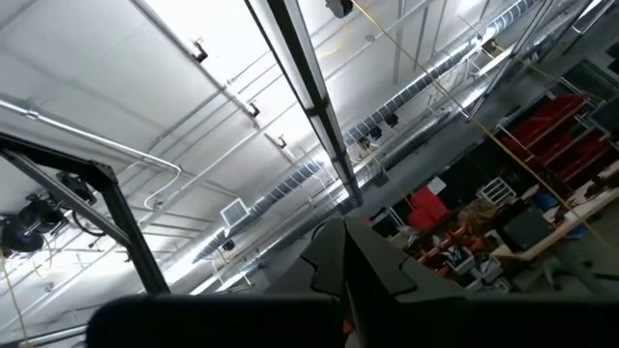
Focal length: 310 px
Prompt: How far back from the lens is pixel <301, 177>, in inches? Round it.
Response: 170 in

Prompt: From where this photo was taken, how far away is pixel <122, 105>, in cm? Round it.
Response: 214 cm

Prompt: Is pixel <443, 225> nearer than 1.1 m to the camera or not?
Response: no

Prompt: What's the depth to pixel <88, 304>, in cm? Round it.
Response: 362 cm

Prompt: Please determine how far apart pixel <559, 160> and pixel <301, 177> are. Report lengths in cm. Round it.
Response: 359 cm

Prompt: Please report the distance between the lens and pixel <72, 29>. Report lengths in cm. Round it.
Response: 161 cm

